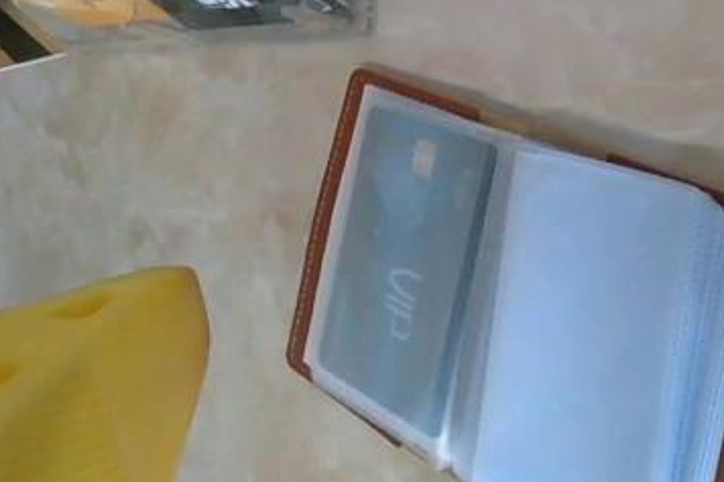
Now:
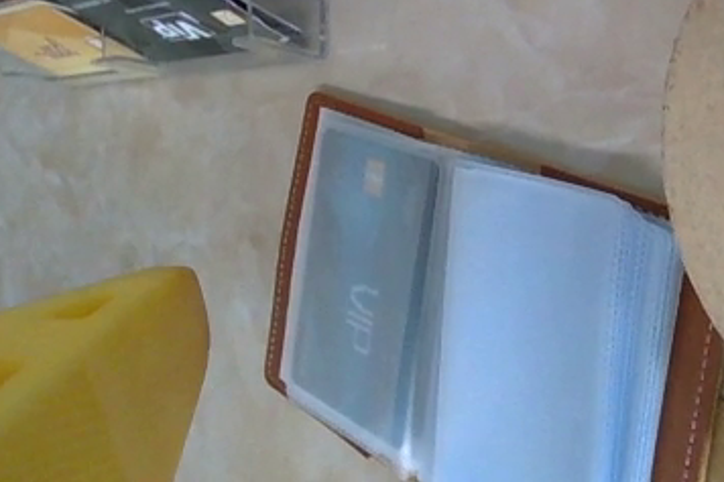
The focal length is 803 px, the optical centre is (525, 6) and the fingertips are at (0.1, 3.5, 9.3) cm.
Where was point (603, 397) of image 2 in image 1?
[668, 393]
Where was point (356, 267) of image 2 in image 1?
[398, 250]
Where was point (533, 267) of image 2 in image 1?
[599, 256]
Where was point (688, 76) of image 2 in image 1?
out of view
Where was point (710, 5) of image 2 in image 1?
out of view
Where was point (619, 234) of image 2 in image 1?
[696, 226]
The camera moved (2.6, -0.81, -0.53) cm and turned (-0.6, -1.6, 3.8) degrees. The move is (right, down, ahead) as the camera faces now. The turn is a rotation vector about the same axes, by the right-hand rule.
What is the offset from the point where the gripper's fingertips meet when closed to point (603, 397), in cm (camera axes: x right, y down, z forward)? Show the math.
In image 1: (668, 393)
Lens distortion: small
Without the rotation = (668, 393) rotated by (0.6, 1.6, -3.8) degrees = (716, 374)
Disparity in x = 716 - 603 = 113 px
Pixels from centre = 716 - 525 = 191 px
Depth = (focal length × move right - pixels from centre × move ahead) / disparity = (803 × 2.6 - 191 × (-0.53)) / 113 = (2087.8 - (-101.23)) / 113 = 2189.03 / 113 = 19.4 cm
Right of the camera = (x - centre x) × depth / focal length = (603 - 525) × 19.4 / 803 = 1.9 cm
Down from the camera = (y - centre y) × depth / focal length = (397 - 6) × 19.4 / 803 = 9.4 cm
From the fingertips = (right, down, depth) - fingertips = (1.9, 9.4, 19.4) - (0.1, 3.5, 9.3) = (1.8, 5.9, 10.1) cm
Between the fingers? no
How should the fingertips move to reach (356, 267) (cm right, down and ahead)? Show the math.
In image 1: (398, 250)
Lens distortion: small
Without the rotation = (398, 250) rotated by (0.6, 1.6, -3.8) degrees = (437, 247)
Disparity in x = 437 - 356 = 81 px
Pixels from centre = 437 - 525 = -88 px
Depth = (focal length × move right - pixels from centre × move ahead) / disparity = (803 × 2.6 - (-88) × (-0.53)) / 81 = (2087.8 - 46.64) / 81 = 2041.16 / 81 = 25.2 cm
Right of the camera = (x - centre x) × depth / focal length = (356 - 525) × 25.2 / 803 = -5.3 cm
Down from the camera = (y - centre y) × depth / focal length = (267 - 6) × 25.2 / 803 = 8.2 cm
From the fingertips = (right, down, depth) - fingertips = (-5.3, 8.2, 25.2) - (0.1, 3.5, 9.3) = (-5.4, 4.7, 15.9) cm
Between the fingers? no
